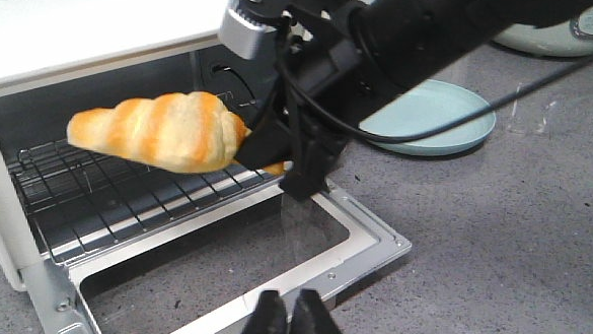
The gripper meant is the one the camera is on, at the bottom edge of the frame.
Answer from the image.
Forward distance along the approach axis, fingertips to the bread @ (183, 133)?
Approximately 0.246 metres.

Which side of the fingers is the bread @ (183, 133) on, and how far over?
Left by 0.071 metres.

